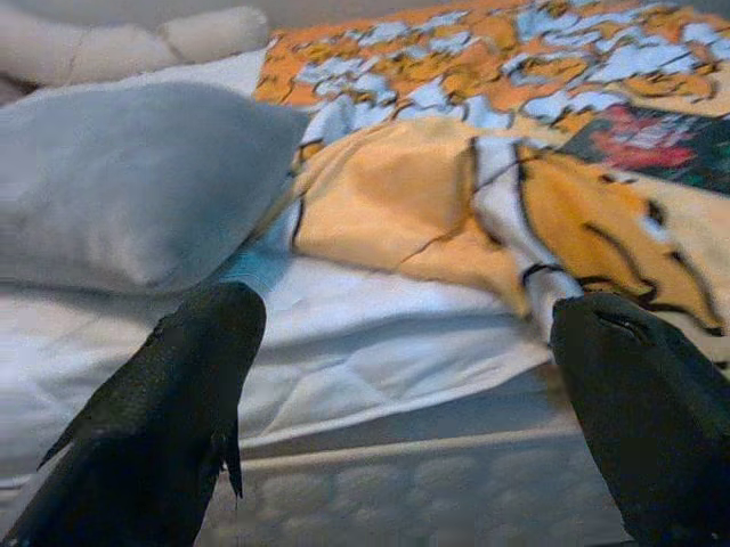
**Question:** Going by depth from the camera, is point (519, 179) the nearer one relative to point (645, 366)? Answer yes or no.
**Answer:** no

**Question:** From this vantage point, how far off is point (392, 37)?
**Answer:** approx. 107.0 cm

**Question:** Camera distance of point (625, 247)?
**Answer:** approx. 30.6 cm

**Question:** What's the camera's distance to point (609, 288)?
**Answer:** approx. 30.8 cm

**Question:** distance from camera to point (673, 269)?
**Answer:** approx. 30.4 cm

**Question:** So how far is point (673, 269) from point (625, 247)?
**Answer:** approx. 3.3 cm

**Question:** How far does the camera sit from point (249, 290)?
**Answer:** approx. 10.1 cm

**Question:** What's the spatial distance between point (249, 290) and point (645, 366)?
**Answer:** approx. 7.4 cm

